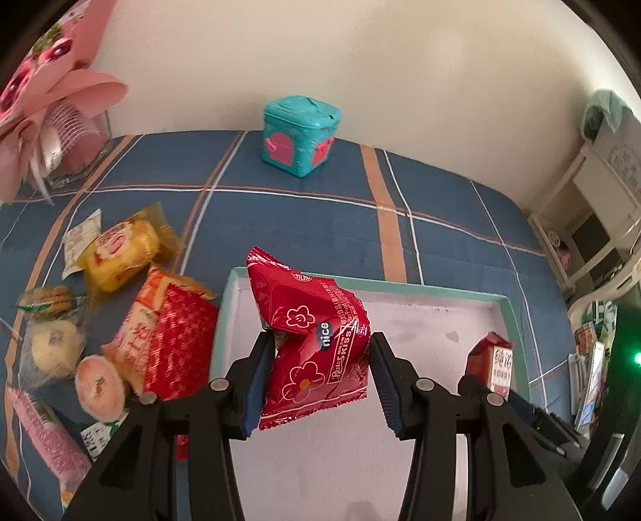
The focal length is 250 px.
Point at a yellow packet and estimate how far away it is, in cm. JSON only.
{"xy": [119, 252], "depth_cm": 15.3}
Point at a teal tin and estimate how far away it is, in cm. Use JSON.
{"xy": [301, 136], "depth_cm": 23.8}
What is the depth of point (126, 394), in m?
0.110
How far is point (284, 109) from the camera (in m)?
0.228
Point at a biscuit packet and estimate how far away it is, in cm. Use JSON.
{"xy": [490, 360], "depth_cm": 14.6}
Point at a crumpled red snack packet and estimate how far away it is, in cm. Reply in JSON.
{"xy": [313, 341], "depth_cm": 9.5}
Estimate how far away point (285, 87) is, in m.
0.284
